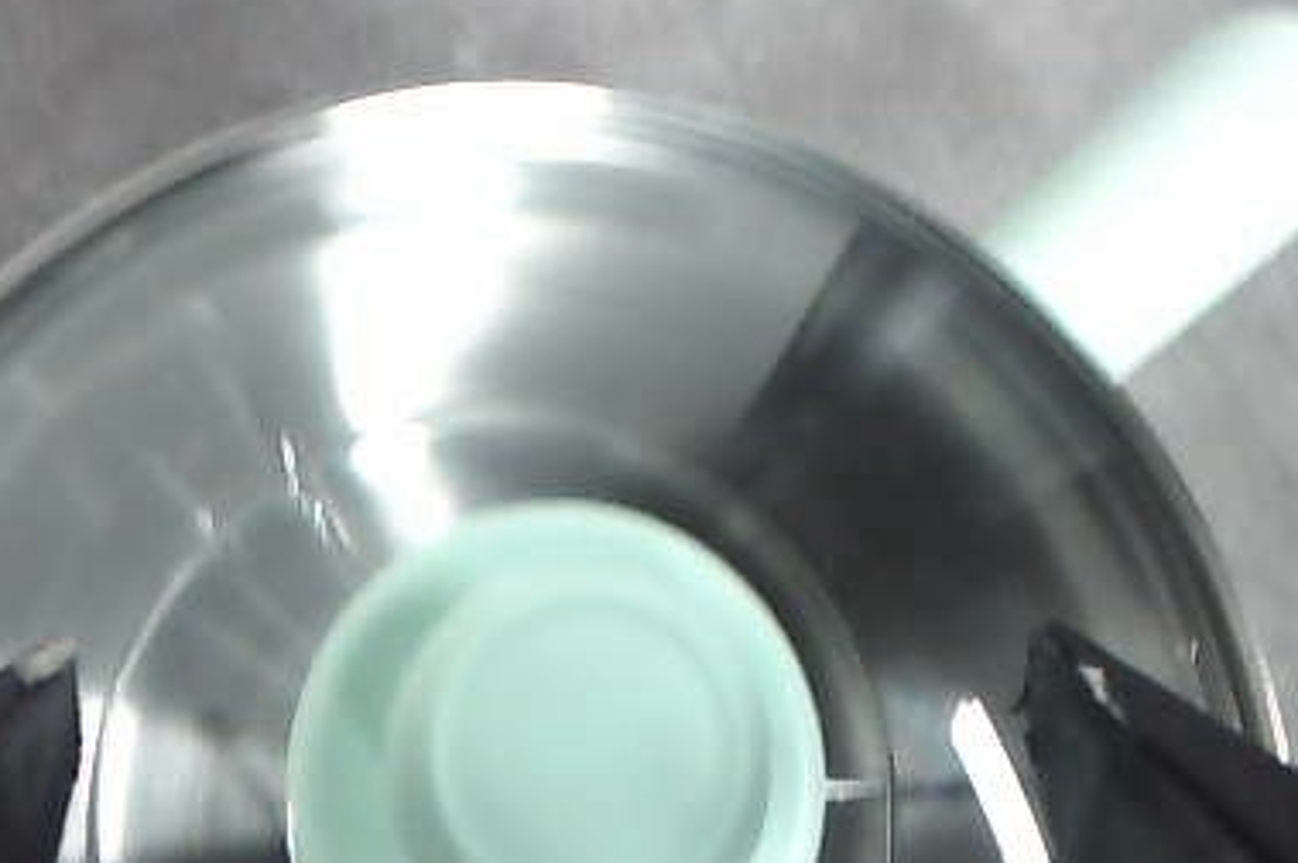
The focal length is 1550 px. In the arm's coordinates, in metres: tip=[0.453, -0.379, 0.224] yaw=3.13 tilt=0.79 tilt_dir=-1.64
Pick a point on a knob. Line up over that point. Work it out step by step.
Knob: pixel (563, 782)
Going straight down, the gripper lands at: (568, 683)
Offset right in the picture ≈ 0.000 m
Offset up in the picture ≈ -0.008 m
Picture right, in the arm's axes = (cos(yaw), sin(yaw)) = (cos(3.13), sin(3.13)) = (-1.000, 0.012)
Picture up, in the arm's axes = (-sin(yaw), cos(yaw)) = (-0.012, -1.000)
Move = offset right × picture right + offset up × picture up = 0.000 × (-1.000, 0.012) + (-0.008) × (-0.012, -1.000) = (0.000, 0.008) m
Target = tip + move = (0.453, -0.379) + (0.000, 0.008) = (0.453, -0.371) m
Distance to move = √(0.000² + 0.008²) = 0.008 m
Lined up before the move (within 0.02 m)? 0.008 < 0.02, so yes
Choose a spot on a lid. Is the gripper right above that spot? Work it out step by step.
Lid: pixel (433, 313)
Going straight down, the gripper lands at: (568, 683)
Offset right in the picture ≈ -0.014 m
Offset up in the picture ≈ 0.056 m
Picture right, in the arm's axes = (cos(yaw), sin(yaw)) = (cos(3.13), sin(3.13)) = (-1.000, 0.012)
Picture up, in the arm's axes = (-sin(yaw), cos(yaw)) = (-0.012, -1.000)
Move = offset right × picture right + offset up × picture up = -0.014 × (-1.000, 0.012) + 0.056 × (-0.012, -1.000) = (0.013, -0.056) m
Target = tip + move = (0.453, -0.379) + (0.013, -0.056) = (0.466, -0.435) m
Distance to move = √(0.013² + (-0.056)²) = 0.057 m
Lined up (within 0.02 m)? 0.057 ≥ 0.02, so no
